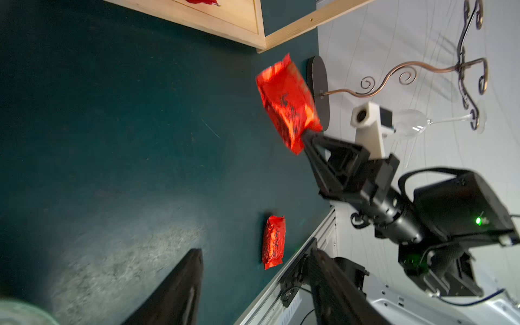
> What's the forward offset of the shiny red foil sachet at pixel [273, 245] from the fingertips along the tool axis, in centimeters?
18.1cm
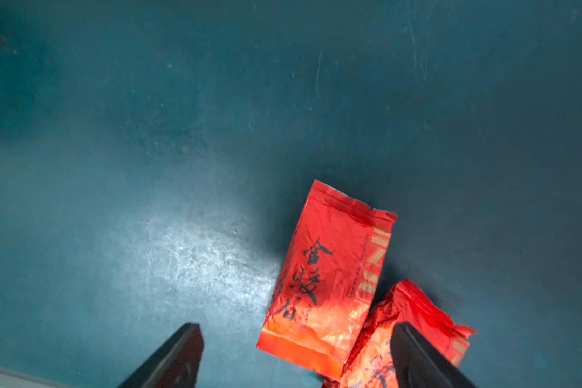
> What's the forward offset of the bag at pixel [327, 282] from the fingertips along the tool axis, in centimeters?
4.0cm
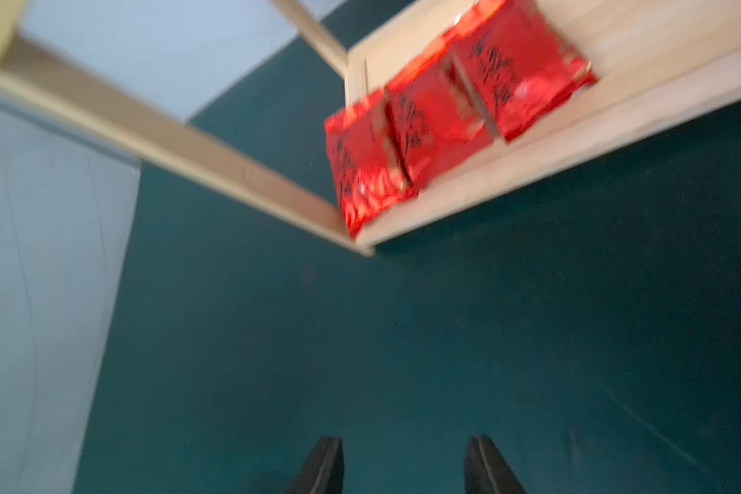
> What's the forward offset of the shiny red foil tea bag at pixel [371, 180] from the fingertips along the tool axis, in centimeters?
18.2cm
